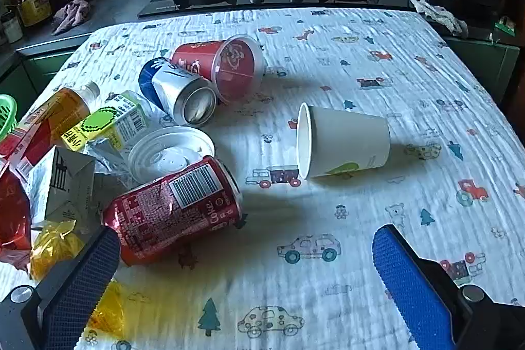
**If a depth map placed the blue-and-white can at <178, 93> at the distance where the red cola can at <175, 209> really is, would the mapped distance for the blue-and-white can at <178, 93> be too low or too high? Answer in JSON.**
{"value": "too low"}

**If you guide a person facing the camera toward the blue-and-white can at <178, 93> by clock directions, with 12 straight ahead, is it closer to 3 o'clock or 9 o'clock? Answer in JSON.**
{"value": "3 o'clock"}

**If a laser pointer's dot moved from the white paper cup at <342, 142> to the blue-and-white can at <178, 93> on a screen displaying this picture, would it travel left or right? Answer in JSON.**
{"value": "left"}

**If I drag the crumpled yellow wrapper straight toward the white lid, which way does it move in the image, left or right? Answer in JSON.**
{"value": "right"}

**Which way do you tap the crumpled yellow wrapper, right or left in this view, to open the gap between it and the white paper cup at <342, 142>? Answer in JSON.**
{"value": "left"}

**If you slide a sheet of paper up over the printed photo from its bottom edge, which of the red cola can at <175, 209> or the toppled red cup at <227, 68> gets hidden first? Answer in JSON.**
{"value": "the red cola can"}

